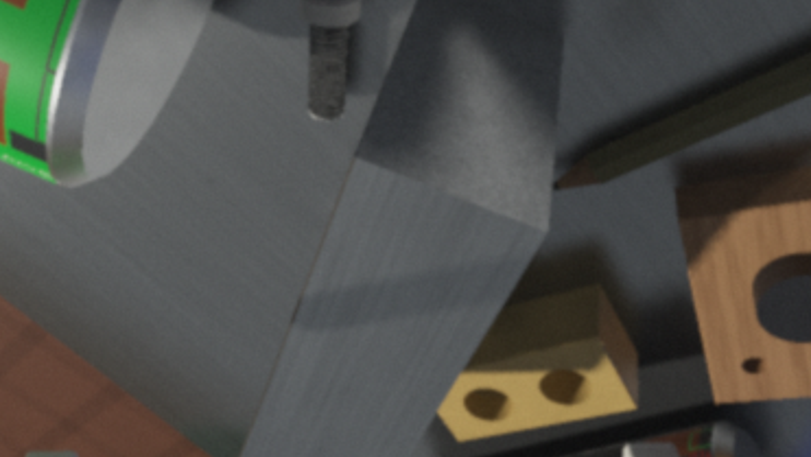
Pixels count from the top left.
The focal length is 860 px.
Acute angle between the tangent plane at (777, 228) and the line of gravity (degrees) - 90 degrees
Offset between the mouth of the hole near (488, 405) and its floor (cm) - 1 cm
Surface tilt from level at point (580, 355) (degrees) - 1 degree
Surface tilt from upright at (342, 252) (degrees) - 90 degrees
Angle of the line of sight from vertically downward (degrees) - 41 degrees
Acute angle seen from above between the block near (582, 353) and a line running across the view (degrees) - 29 degrees
